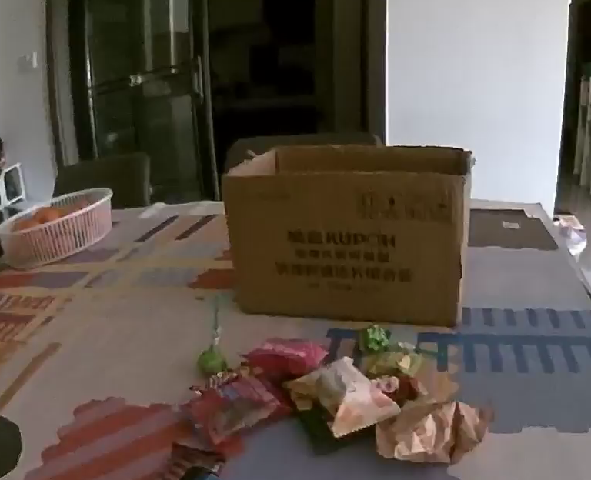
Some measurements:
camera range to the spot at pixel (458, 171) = 52 cm
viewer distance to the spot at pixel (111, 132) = 213 cm
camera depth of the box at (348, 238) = 44 cm
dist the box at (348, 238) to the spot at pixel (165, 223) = 57 cm
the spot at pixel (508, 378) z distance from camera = 35 cm
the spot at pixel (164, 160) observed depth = 209 cm
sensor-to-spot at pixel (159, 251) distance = 76 cm
